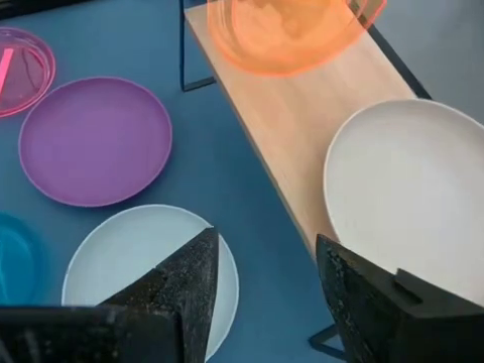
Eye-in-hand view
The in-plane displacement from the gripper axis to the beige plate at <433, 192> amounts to 18.6cm to the right and 6.3cm down.
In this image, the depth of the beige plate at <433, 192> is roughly 31.6cm.
